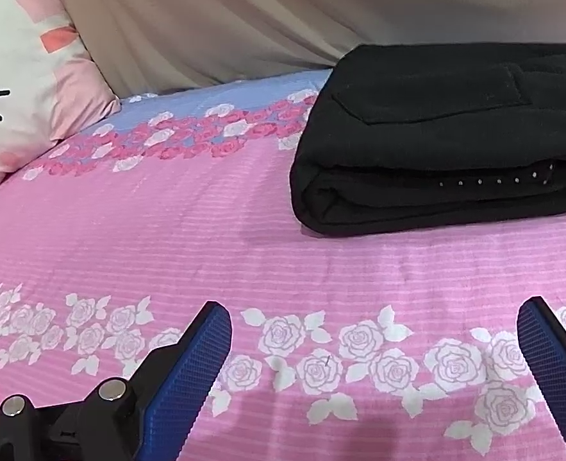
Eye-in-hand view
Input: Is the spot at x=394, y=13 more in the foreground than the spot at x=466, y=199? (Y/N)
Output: N
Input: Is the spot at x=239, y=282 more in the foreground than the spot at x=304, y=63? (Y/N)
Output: Y
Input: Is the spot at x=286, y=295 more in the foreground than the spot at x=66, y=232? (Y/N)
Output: Y
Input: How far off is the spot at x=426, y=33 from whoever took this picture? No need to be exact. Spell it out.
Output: Forty centimetres
